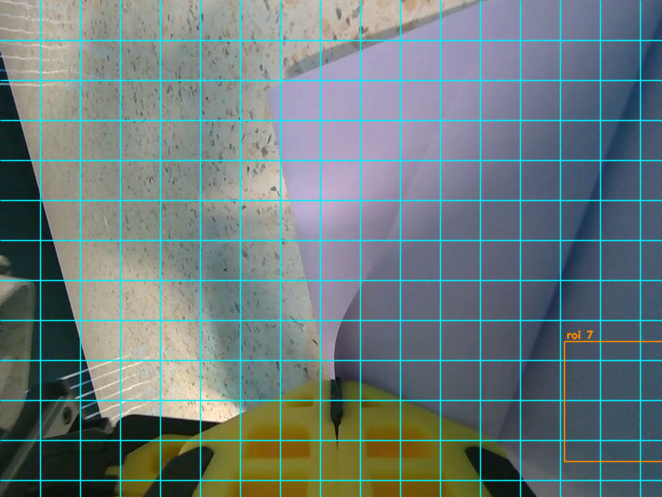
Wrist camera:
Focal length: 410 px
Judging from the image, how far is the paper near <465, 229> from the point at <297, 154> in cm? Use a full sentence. The vector from the paper near <465, 229> to the point at <297, 154> has a length of 5.3 centimeters.
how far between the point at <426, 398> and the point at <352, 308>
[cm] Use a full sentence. In the real scene, the point at <426, 398> and the point at <352, 308> are separated by 2.7 centimeters, point to point.
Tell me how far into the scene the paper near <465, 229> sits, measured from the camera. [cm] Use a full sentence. The paper near <465, 229> lies at roughly 7.5 centimeters from the camera.
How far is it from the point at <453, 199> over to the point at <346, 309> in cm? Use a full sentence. The vector from the point at <453, 199> to the point at <346, 309> has a length of 4.6 centimeters.
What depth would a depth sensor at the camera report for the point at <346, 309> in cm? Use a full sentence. The point at <346, 309> has a depth from the camera of 10.9 centimeters.
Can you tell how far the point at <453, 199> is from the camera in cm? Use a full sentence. The depth at the point at <453, 199> is 7.6 centimeters.
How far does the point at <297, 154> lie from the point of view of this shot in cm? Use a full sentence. The camera is separated from the point at <297, 154> by 11.0 centimeters.
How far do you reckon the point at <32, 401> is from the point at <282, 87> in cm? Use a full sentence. A string stretched from the point at <32, 401> to the point at <282, 87> would measure 13.2 centimeters.
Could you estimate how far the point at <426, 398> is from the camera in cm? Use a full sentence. The camera sees the point at <426, 398> at a depth of 9.3 centimeters.
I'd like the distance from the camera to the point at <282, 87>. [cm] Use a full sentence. From the lens, the point at <282, 87> is about 10.9 centimeters away.
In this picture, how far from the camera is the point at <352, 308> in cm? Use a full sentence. In camera coordinates, the point at <352, 308> has a depth of 10.3 centimeters.
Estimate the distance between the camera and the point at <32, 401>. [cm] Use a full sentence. The distance from the camera to the point at <32, 401> is 13.5 centimeters.
